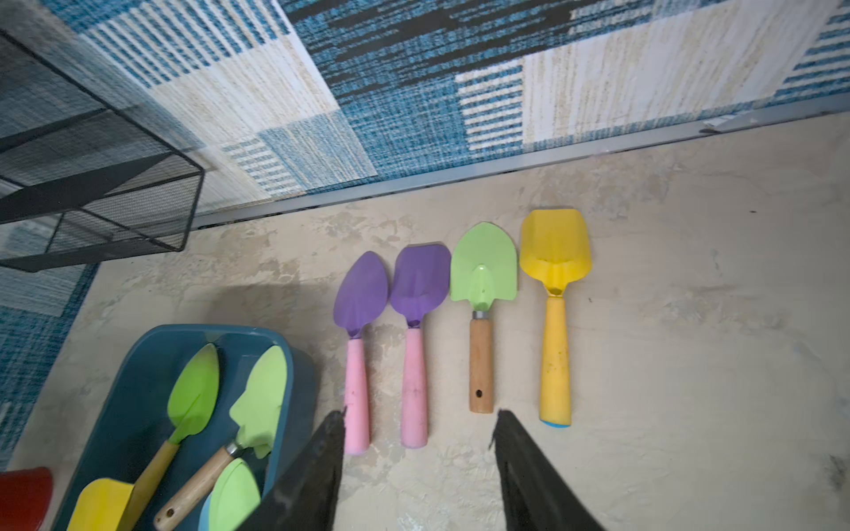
Query: Looking at this frame, how far are the fingertips from the yellow scoop at 554,244? [m] Format: JSON
Result: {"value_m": 0.254}
Query: Tell the distance of the fingers tips to the green shovel at 483,266. [m] Format: JSON
Result: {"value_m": 0.243}
